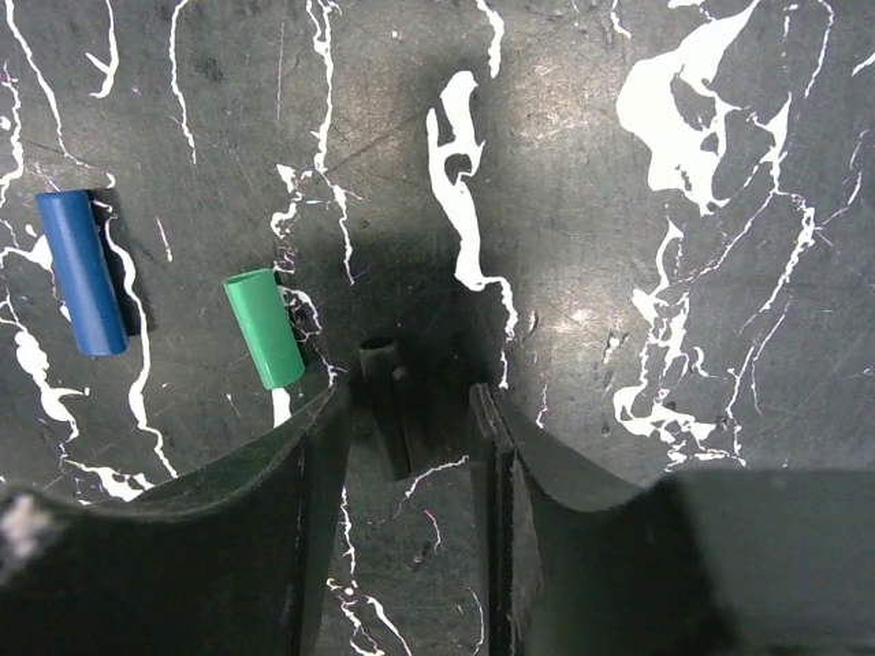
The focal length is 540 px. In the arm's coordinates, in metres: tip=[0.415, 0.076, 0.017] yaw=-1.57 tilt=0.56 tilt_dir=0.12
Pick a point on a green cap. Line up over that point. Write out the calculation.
Green cap: at (253, 293)
Going straight down, the gripper lands at: (409, 393)
Offset right in the image ≈ -0.038 m
Offset up in the image ≈ 0.030 m
Image right, in the arm's axes = (cos(yaw), sin(yaw)) = (cos(-1.57), sin(-1.57)) = (0.001, -1.000)
Image up, in the arm's axes = (-sin(yaw), cos(yaw)) = (1.000, 0.001)
Move = offset right × image right + offset up × image up = -0.038 × (0.001, -1.000) + 0.030 × (1.000, 0.001) = (0.030, 0.038) m
New position = tip + move = (0.415, 0.076) + (0.030, 0.038) = (0.445, 0.114) m
Distance to move = √(0.030² + 0.038²) = 0.048 m
Lined up to begin with (within 0.02 m)? 0.048 ≥ 0.02, so no
